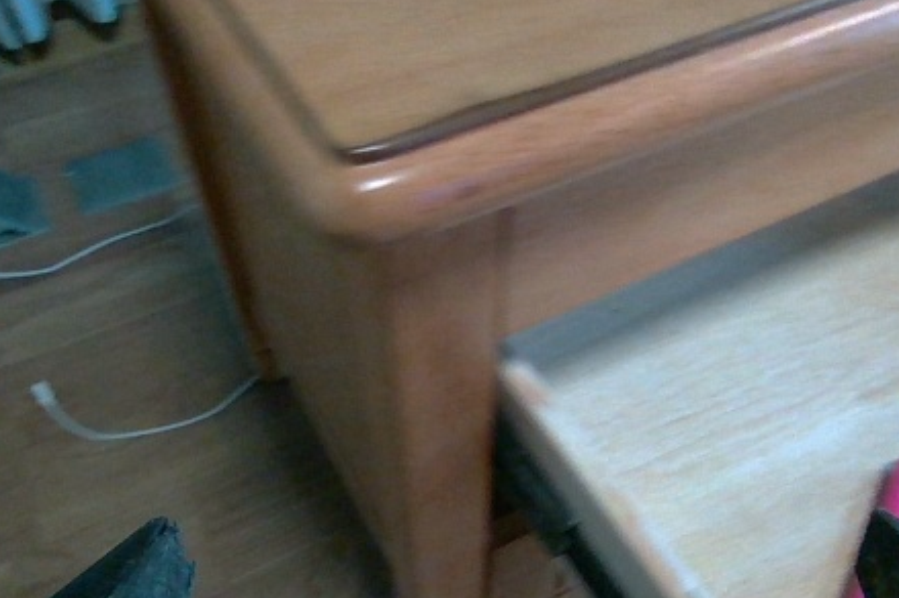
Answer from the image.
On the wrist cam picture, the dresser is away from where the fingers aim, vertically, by 1.1 in up.
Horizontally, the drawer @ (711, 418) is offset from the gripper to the right.
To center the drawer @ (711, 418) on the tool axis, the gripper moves 4.9 in right and 5.4 in down.
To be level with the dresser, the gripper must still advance 5.1 in.
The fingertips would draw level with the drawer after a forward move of 9.9 in.
